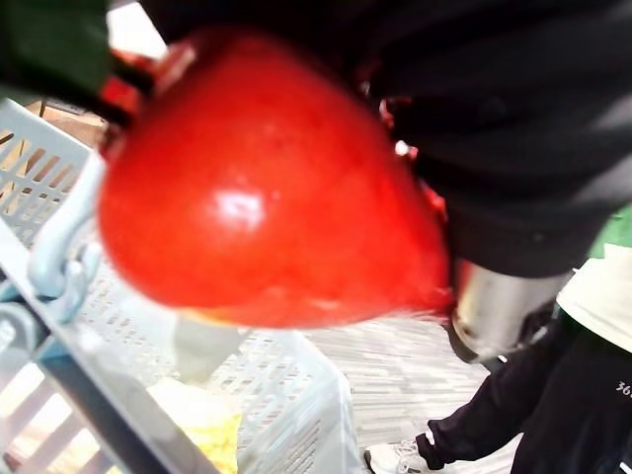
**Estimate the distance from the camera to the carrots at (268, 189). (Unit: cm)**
5.6 cm.

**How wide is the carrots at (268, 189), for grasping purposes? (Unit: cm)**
7.0 cm.

